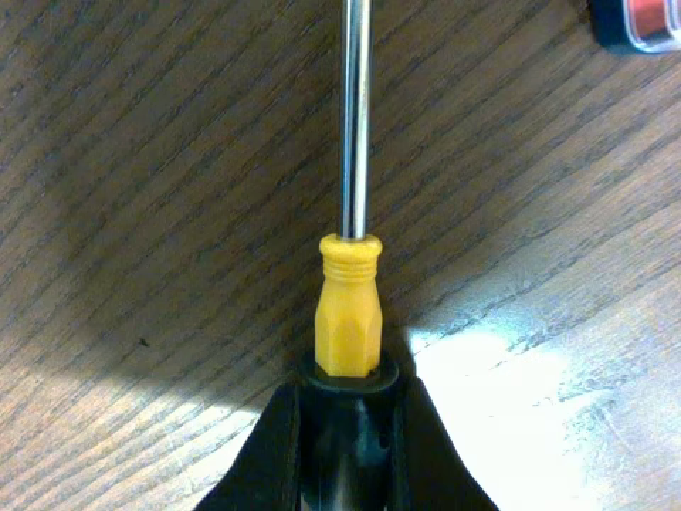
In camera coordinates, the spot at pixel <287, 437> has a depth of 2.8 in.
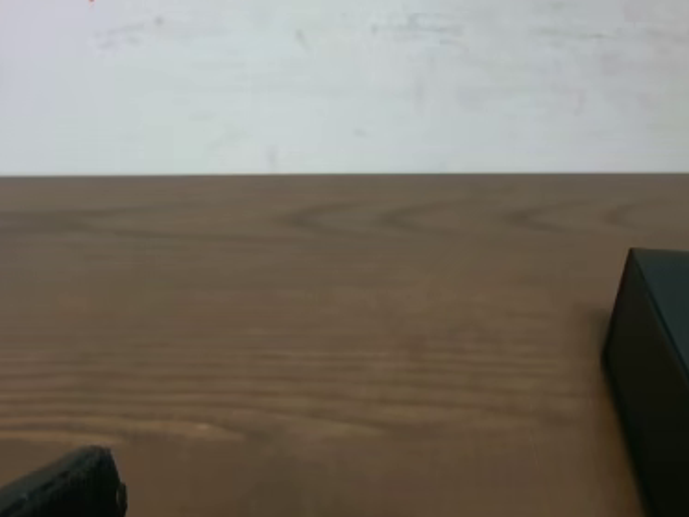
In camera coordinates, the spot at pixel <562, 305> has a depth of 16.2 in.
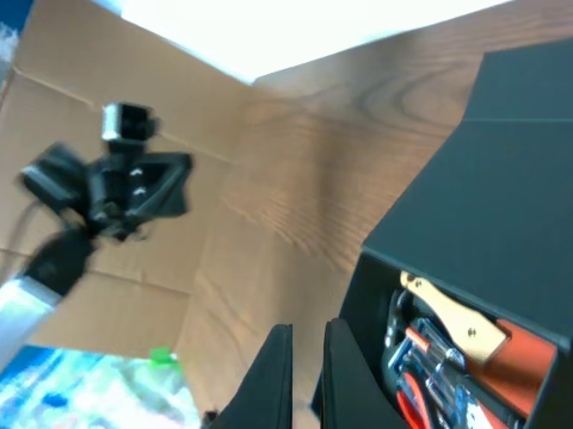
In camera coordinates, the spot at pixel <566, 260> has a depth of 9.7 in.
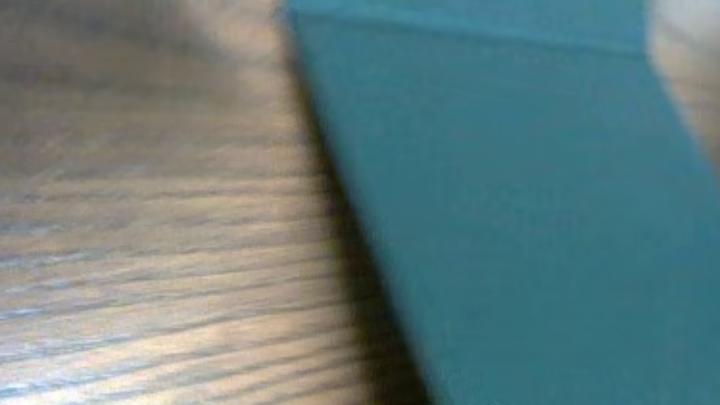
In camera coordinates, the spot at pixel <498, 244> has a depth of 7.0 in.
